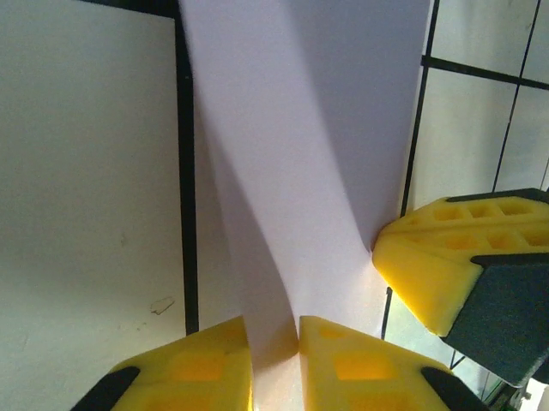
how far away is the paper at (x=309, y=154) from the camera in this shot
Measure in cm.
about 10.5 cm

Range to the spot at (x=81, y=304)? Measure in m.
about 0.075 m

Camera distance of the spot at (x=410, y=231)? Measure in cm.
about 13.2 cm

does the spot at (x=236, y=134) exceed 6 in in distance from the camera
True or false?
false

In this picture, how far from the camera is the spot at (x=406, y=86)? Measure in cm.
about 12.7 cm

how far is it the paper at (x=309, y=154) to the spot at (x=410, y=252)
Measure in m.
about 0.055 m

